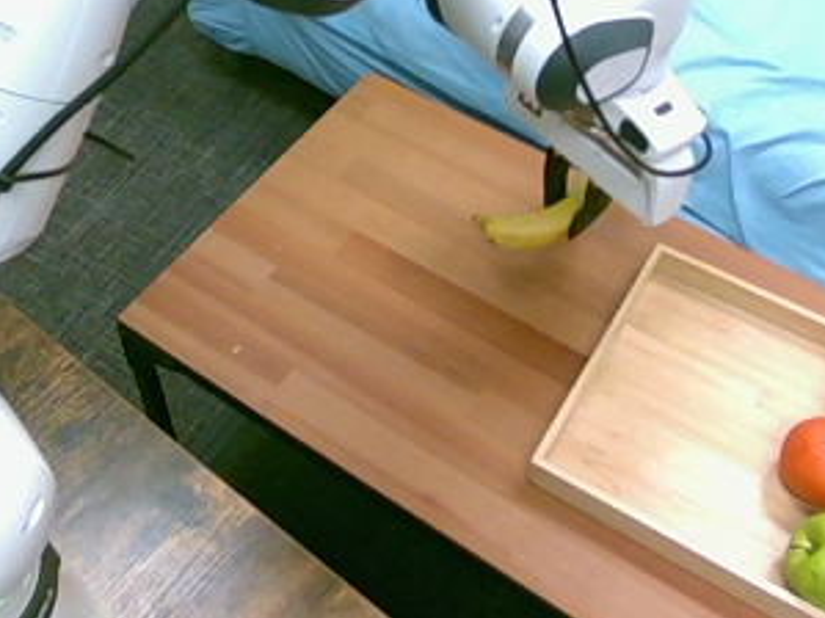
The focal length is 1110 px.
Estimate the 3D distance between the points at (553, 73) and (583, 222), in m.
0.277
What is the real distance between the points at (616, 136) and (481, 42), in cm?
16.3
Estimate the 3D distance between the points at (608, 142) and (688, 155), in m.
0.071
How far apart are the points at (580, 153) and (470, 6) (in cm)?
21.7
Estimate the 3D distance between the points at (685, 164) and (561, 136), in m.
0.126
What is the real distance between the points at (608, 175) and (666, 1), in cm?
19.4
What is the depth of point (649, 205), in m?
0.961
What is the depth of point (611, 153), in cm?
97.9
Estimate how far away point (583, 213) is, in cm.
105.6
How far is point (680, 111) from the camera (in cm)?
93.2
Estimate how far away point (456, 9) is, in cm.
88.0
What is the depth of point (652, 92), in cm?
93.1
